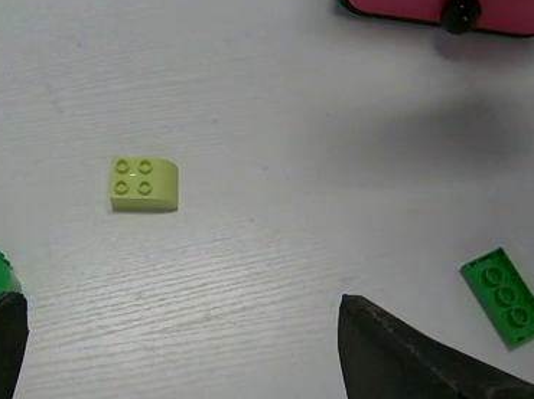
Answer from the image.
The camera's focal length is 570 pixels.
In the camera image, which one lacks the other on its right side: the lime-yellow block seen at 145,183 or the dark green brick seen at 510,306?
Answer:
The dark green brick
If you number the objects in this photo along a horizontal line so that the lime-yellow block seen at 145,183 gets a smaller number than the dark green brick seen at 510,306, do you start counting from the right or left?
Answer:
Left
If you index the photo as a matrix with rows counted from the top, does the lime-yellow block seen at 145,183 sit in a later row than the dark green brick seen at 510,306?
Answer:
No
